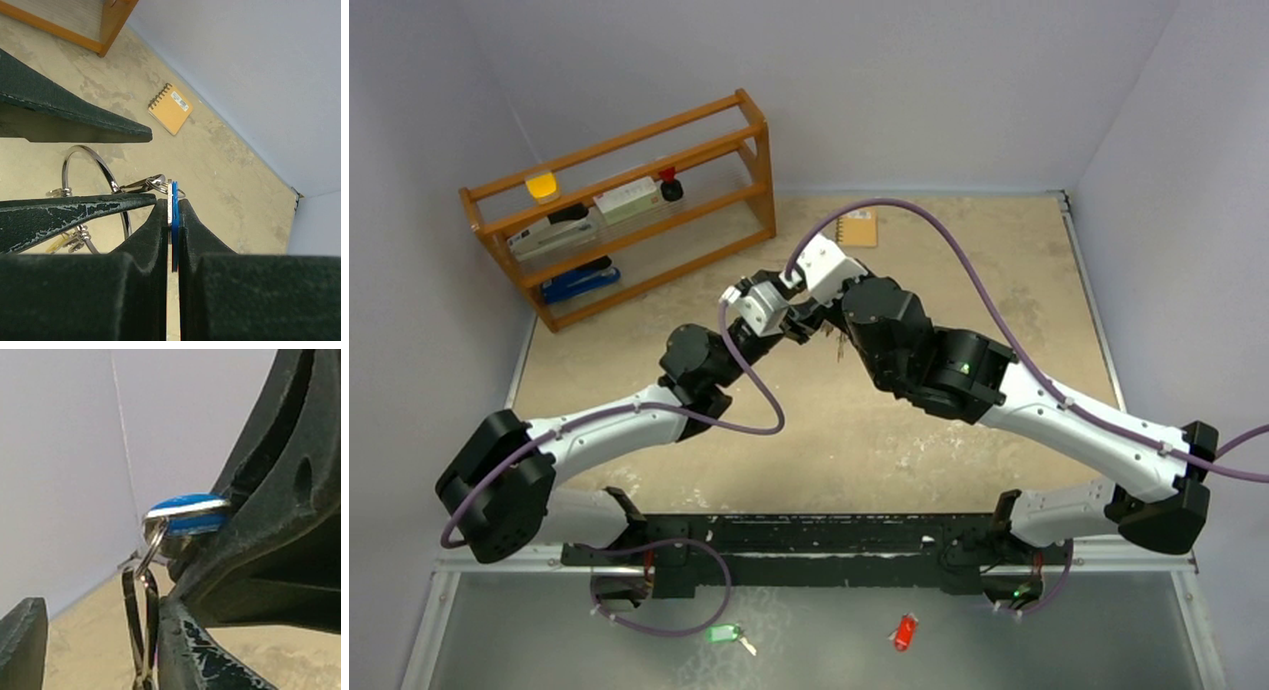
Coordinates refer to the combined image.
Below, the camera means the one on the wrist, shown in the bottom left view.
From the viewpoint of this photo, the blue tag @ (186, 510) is 141 millimetres away.
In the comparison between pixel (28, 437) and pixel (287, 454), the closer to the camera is pixel (287, 454).
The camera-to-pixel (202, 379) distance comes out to 784 millimetres.
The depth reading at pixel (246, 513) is 121 millimetres.
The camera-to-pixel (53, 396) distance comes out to 787 millimetres.
